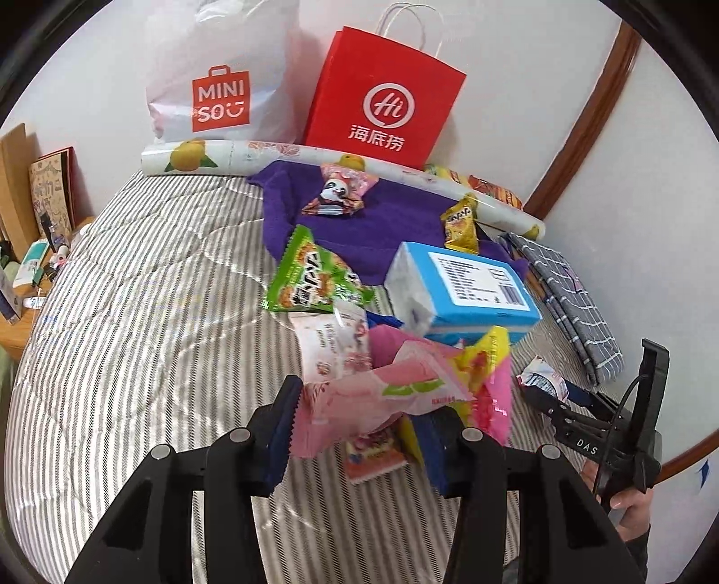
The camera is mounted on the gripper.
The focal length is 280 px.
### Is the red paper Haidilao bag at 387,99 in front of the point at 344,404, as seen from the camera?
No.

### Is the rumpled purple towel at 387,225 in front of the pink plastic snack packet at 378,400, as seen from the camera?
No.

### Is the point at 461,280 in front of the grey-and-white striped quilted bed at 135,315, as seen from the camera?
No.

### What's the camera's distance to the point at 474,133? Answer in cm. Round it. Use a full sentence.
Measured from the camera, the point at 474,133 is 51cm away.

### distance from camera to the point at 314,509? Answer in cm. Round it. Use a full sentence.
Relative to the camera, the point at 314,509 sits at a depth of 14cm.

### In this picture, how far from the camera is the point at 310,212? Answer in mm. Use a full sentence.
Along the camera's viewing axis, the point at 310,212 is 325mm out.

